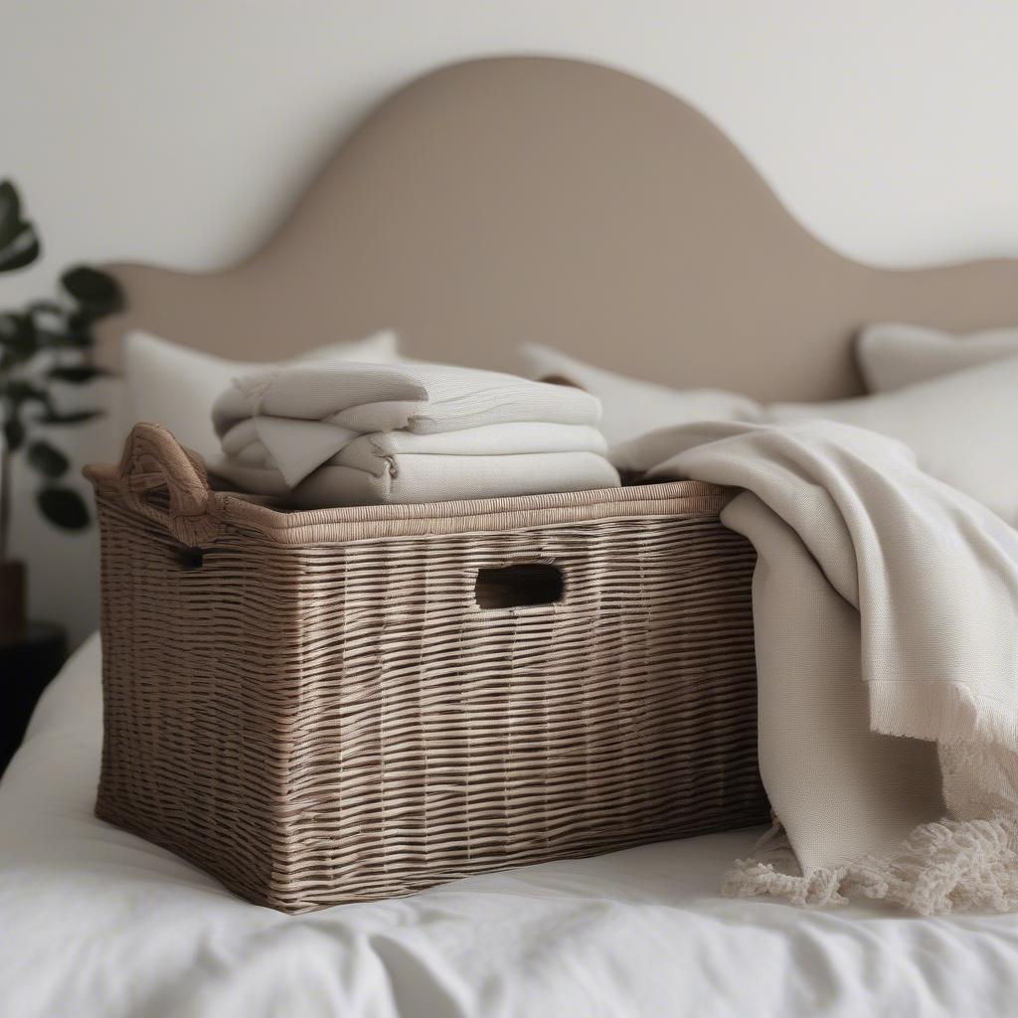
> What's the length of the vector from the wicker storage basket located at x=417, y=679 to the point at x=446, y=189?
Around 1.1 metres
> What's the length of the vector from the point at x=1006, y=703 to the white pillow located at x=205, y=378?
Around 1.0 metres
> What's the length of the vector from the point at x=284, y=226 to the point at x=22, y=141?
Around 0.3 metres
